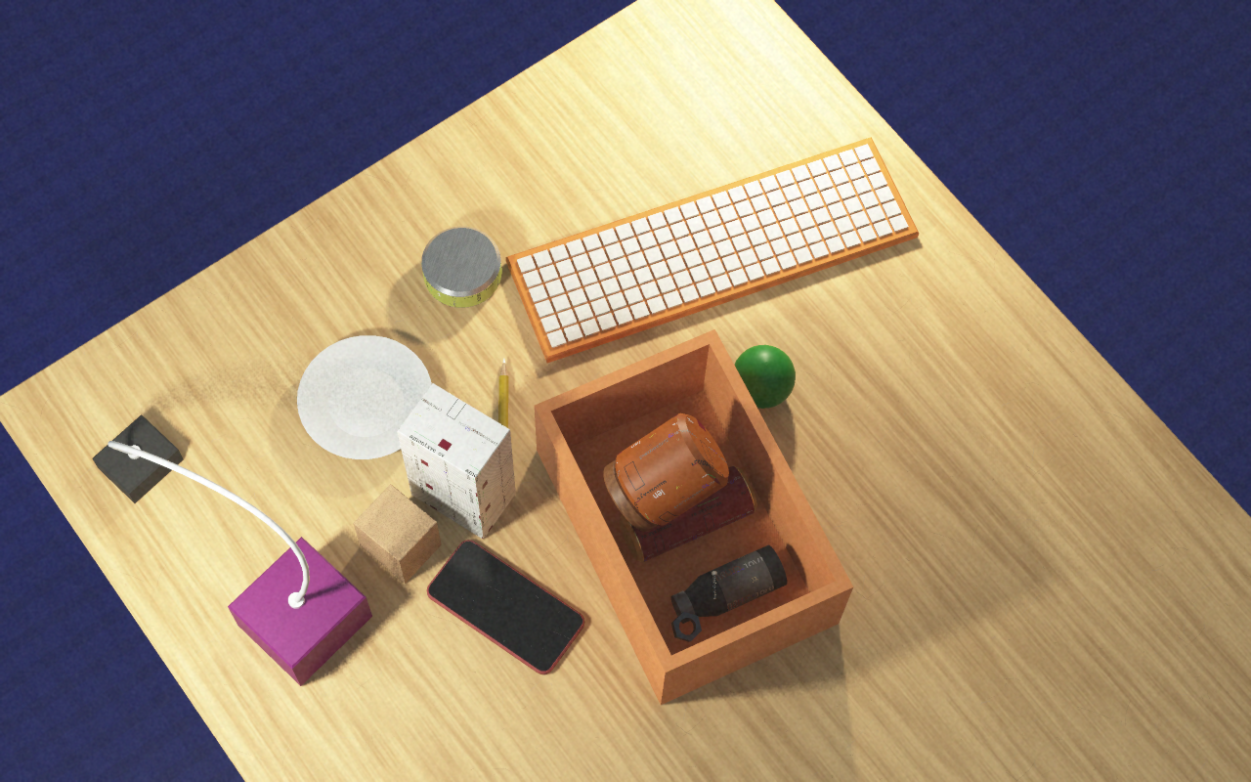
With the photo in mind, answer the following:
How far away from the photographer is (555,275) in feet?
7.025

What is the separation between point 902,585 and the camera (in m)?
2.027

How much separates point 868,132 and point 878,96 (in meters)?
1.059

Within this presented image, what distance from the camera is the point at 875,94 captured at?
327.2 centimetres

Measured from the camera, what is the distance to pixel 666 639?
1.996 metres

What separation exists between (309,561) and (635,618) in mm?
329

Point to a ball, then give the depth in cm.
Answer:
[766,374], 204.7 cm

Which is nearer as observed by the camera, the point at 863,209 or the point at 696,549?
the point at 696,549

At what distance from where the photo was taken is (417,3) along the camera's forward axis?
3.326 metres

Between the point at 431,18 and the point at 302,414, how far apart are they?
1.405m

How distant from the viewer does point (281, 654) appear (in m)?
1.916

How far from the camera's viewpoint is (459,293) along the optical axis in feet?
6.928

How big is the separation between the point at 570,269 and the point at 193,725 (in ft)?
3.517

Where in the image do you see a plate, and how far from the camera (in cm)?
(361, 395), 209.4 cm

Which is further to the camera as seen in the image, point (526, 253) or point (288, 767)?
point (526, 253)

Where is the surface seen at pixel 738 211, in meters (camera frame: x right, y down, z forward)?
(0.124, -0.197, 2.177)

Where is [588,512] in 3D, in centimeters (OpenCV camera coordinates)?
(-3.5, 11.8, 192.4)

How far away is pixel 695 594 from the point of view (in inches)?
77.76

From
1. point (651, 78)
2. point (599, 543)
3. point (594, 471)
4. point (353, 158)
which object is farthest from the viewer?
point (353, 158)
